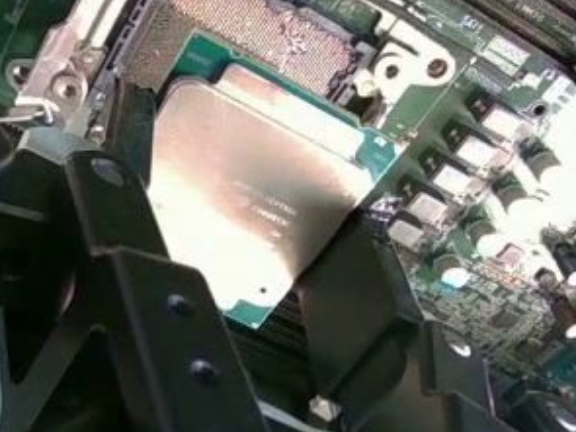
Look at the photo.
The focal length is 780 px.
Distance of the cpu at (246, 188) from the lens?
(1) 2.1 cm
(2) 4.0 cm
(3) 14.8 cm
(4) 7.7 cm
3
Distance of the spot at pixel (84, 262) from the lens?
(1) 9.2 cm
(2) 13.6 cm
1
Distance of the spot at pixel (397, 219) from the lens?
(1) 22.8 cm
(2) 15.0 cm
1
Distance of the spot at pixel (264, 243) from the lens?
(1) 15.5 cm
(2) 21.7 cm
1
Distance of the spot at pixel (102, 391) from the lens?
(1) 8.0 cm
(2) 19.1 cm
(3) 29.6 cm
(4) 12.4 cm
1
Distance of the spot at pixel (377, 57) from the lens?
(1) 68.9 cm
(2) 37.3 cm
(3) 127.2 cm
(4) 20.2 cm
4
